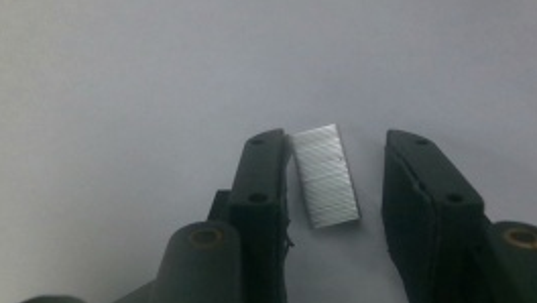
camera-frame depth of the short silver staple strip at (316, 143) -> 12 centimetres.
